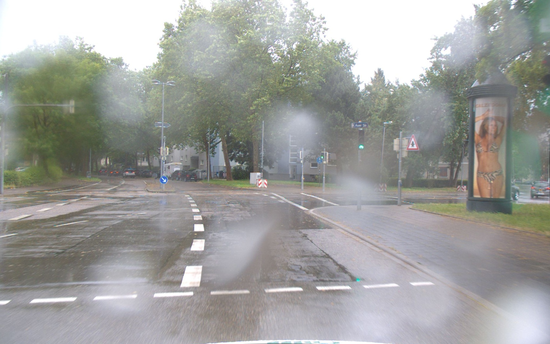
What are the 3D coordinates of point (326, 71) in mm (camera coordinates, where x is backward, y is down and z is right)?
(-49698, -9973, 5090)

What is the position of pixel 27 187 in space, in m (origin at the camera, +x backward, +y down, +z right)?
(-37.27, 1.39, -20.33)

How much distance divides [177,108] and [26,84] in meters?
13.7

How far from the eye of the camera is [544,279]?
664cm

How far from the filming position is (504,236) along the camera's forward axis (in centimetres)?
1074

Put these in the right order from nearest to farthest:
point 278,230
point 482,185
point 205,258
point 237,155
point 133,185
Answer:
point 205,258 < point 278,230 < point 482,185 < point 133,185 < point 237,155

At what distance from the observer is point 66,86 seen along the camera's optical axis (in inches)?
1662

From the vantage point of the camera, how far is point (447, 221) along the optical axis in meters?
13.9

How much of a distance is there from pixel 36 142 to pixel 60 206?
27088 millimetres

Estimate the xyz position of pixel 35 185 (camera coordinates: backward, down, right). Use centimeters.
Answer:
(-3989, 135, -2106)

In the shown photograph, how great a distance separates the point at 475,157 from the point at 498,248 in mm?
8304

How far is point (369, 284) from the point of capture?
21.0 ft

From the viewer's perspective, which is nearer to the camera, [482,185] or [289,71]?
[482,185]

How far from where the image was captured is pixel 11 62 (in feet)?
140

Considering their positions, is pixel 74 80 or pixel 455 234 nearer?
pixel 455 234

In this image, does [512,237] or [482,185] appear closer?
[512,237]

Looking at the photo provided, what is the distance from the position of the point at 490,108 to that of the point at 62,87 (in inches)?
1481

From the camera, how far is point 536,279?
673 cm

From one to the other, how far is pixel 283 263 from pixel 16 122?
48.7 meters

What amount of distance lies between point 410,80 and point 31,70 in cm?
3996

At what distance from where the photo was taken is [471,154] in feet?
55.3

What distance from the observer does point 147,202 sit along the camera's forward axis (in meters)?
35.1

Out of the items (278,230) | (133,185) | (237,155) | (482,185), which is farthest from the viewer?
(237,155)
